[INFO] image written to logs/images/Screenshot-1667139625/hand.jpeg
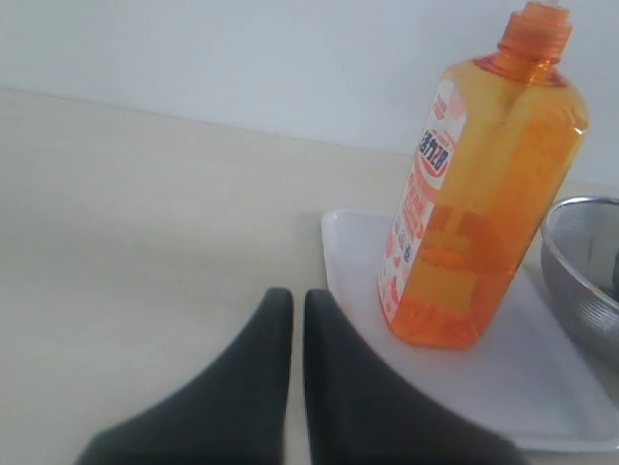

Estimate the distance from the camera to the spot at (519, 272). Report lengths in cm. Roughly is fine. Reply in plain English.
47 cm or so.
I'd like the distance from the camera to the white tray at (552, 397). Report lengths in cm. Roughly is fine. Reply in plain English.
36 cm from the camera.
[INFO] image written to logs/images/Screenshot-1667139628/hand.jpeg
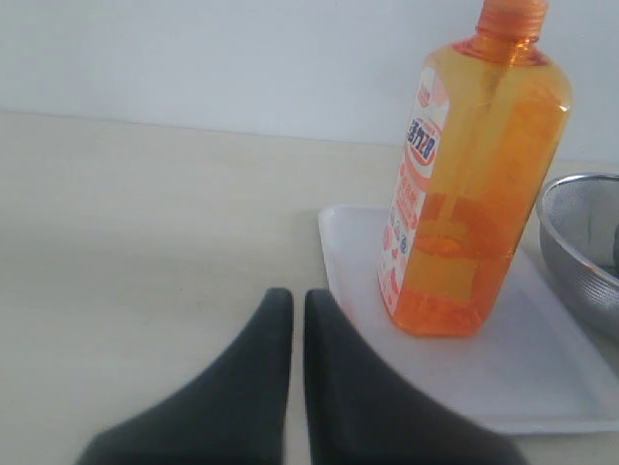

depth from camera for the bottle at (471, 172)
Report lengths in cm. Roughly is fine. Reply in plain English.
29 cm.
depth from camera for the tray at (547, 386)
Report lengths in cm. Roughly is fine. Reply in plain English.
That's 35 cm.
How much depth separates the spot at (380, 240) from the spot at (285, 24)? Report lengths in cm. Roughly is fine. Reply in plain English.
10 cm more distance.
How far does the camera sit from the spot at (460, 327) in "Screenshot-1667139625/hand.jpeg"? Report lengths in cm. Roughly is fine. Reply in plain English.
The camera is 36 cm from the spot at (460, 327) in "Screenshot-1667139625/hand.jpeg".
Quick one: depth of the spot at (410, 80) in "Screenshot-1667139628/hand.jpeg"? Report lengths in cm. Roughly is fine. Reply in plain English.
61 cm.
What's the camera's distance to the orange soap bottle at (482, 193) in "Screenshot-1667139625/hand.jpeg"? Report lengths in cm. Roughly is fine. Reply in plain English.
Close to 29 cm.
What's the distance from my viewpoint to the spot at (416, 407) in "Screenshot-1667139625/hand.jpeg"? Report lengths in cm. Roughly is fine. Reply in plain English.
The camera is 7 cm from the spot at (416, 407) in "Screenshot-1667139625/hand.jpeg".
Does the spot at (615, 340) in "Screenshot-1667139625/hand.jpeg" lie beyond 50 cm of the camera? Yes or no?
No
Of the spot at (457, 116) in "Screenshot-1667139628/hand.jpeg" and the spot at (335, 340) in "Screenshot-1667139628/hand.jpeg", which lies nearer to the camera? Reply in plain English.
The spot at (335, 340) in "Screenshot-1667139628/hand.jpeg" is closer to the camera.
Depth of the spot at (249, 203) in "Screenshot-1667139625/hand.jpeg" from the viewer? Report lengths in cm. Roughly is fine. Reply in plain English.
50 cm.
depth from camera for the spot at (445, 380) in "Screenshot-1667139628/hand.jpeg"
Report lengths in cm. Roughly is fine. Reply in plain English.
Its depth is about 34 cm.
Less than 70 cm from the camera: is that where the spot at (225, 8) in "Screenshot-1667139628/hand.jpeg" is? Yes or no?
Yes
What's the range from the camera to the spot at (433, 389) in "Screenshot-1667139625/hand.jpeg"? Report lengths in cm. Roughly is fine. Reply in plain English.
Roughly 34 cm.
